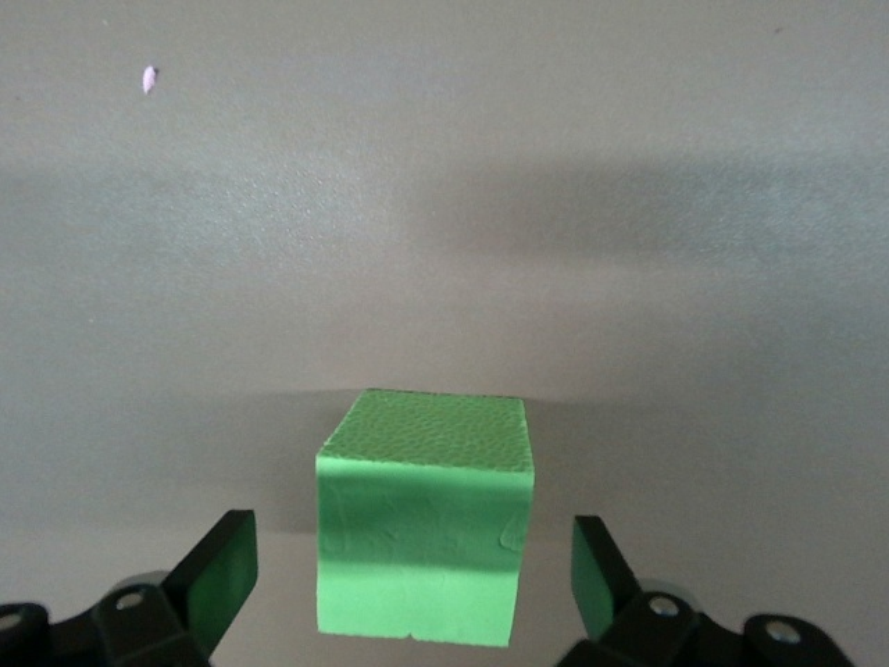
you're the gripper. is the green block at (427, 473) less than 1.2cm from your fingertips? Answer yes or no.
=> No
